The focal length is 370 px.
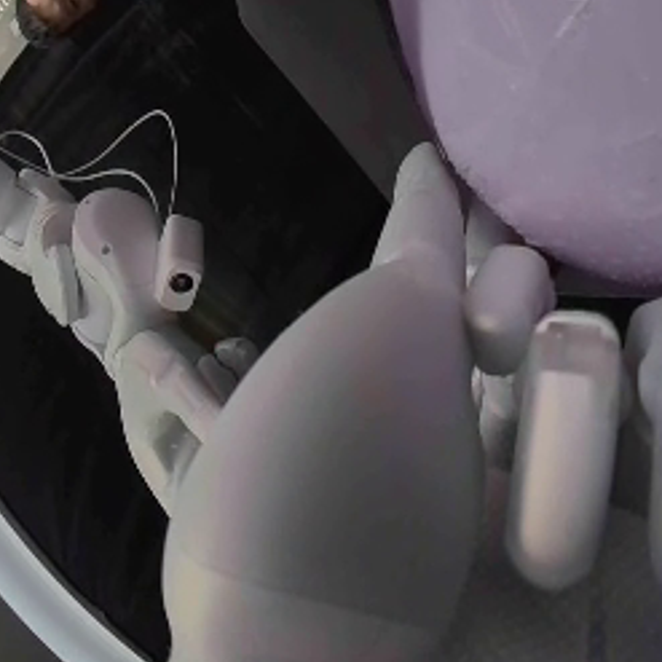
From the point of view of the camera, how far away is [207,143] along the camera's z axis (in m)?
1.098

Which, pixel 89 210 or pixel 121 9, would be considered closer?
pixel 89 210

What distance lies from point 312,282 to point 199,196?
1.392ft

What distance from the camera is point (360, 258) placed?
1.142m

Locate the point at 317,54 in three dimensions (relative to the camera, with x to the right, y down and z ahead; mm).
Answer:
(-25, -269, 396)

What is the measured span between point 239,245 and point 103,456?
760 millimetres

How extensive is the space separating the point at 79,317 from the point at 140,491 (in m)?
1.089

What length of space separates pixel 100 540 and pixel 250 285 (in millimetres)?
956

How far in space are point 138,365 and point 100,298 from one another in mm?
75

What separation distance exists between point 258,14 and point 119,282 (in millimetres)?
360

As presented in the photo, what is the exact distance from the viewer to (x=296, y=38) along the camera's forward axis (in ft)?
1.331

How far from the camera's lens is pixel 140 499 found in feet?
3.797

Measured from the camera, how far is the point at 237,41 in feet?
3.579

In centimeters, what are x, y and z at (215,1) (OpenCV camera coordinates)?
(-45.4, -92.0, 106.8)

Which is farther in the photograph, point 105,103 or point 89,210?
point 105,103

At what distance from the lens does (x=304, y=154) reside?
1.143 metres

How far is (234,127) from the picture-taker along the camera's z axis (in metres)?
1.110

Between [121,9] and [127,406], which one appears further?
[121,9]

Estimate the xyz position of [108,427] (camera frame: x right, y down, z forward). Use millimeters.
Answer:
(-762, 271, 1127)

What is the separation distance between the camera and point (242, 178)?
1.121m

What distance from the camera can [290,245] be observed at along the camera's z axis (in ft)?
3.786
